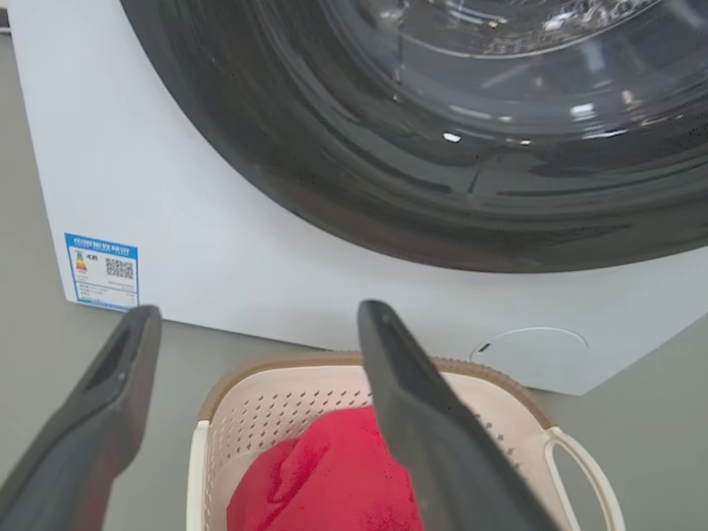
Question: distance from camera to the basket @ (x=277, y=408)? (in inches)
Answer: Approx. 18.1 in

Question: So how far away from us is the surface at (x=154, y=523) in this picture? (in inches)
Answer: Approx. 17.2 in

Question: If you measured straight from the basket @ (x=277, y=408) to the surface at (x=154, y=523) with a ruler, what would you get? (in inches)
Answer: Approx. 6.3 in

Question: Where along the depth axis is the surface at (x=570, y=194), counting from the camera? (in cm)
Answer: Approx. 39.2 cm

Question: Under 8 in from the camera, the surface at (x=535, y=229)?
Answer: No

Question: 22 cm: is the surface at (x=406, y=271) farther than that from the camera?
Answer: Yes

